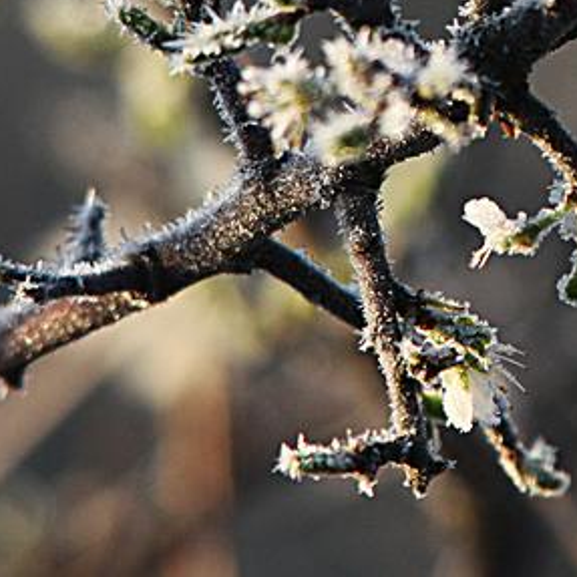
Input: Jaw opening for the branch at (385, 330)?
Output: 0.003 m
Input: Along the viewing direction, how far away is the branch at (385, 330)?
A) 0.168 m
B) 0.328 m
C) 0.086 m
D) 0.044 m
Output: A
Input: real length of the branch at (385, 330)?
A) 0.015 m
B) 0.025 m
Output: B
